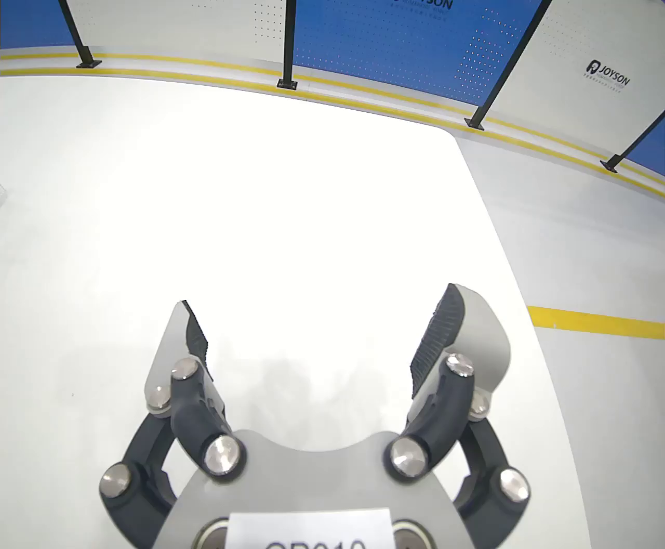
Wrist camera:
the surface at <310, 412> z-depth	16.8 cm
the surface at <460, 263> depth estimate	25.6 cm
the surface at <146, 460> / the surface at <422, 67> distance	239.1 cm
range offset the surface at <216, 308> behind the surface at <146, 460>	13.3 cm
